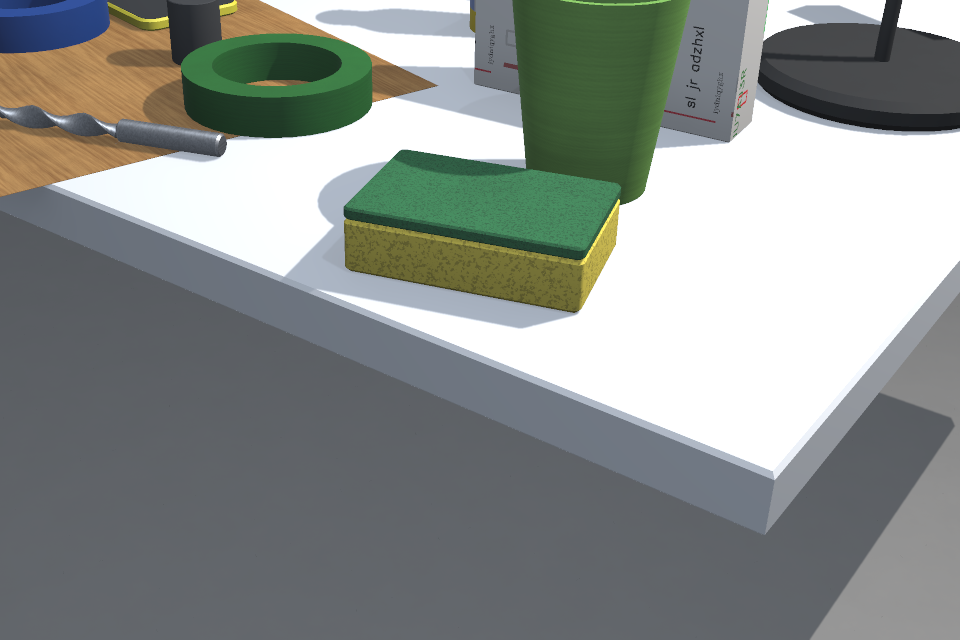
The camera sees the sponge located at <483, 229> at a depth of 56.3 centimeters.
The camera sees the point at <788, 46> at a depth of 83.6 centimeters.
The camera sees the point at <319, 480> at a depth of 169.0 centimeters.
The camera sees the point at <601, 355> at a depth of 53.8 centimeters.
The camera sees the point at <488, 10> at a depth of 78.1 centimeters.
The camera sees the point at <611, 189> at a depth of 60.2 centimeters.
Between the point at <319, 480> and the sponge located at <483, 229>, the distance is 117.3 centimeters.
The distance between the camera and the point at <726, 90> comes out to 72.7 centimeters.
